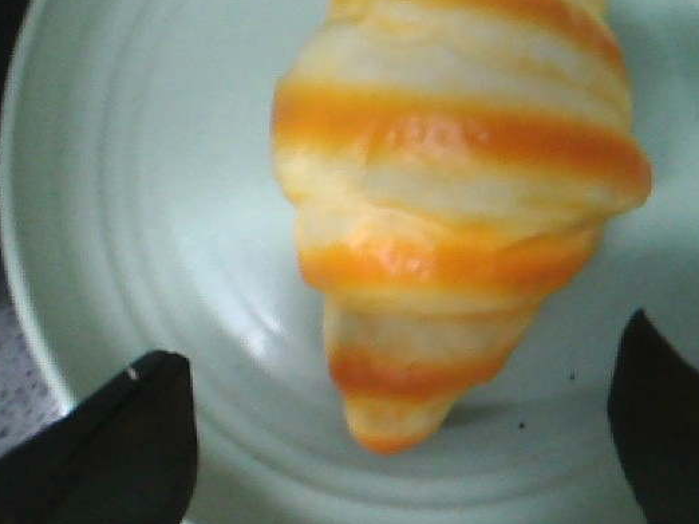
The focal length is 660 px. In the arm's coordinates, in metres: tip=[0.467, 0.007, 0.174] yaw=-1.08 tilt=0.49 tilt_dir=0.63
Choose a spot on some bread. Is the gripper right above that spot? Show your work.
Bread: pixel (457, 152)
Where the gripper would land: (409, 380)
Gap right in the picture ≈ 0.011 m
Gap up in the picture ≈ 0.043 m
Picture right, in the arm's axes = (cos(yaw), sin(yaw)) = (cos(-1.08), sin(-1.08)) = (0.471, -0.882)
Picture up, in the arm's axes = (-sin(yaw), cos(yaw)) = (0.882, 0.471)
Move = gap right * picture right + gap up * picture up = 0.011 * (0.471, -0.882) + 0.043 * (0.882, 0.471) = (0.043, 0.011) m
Target = tip + move = (0.467, 0.007) + (0.043, 0.011) = (0.510, 0.018) m
Length of the move = sqrt(0.043^2 + 0.011^2) = 0.044 m
Lined up (within 0.02 m)? 0.044 >= 0.02, so no
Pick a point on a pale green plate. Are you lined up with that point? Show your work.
Pale green plate: pixel (146, 216)
Where the gripper would land: (409, 380)
Gap right in the picture ≈ -0.069 m
Gap up in the picture ≈ 0.039 m
Picture right, in the arm's axes = (cos(yaw), sin(yaw)) = (cos(-1.08), sin(-1.08)) = (0.471, -0.882)
Picture up, in the arm's axes = (-sin(yaw), cos(yaw)) = (0.882, 0.471)
Move = gap right * picture right + gap up * picture up = -0.069 * (0.471, -0.882) + 0.039 * (0.882, 0.471) = (0.002, 0.079) m
Target = tip + move = (0.467, 0.007) + (0.002, 0.079) = (0.469, 0.086) m
Length of the move = sqrt(0.002^2 + 0.079^2) = 0.079 m
Lined up (within 0.02 m)? 0.079 >= 0.02, so no
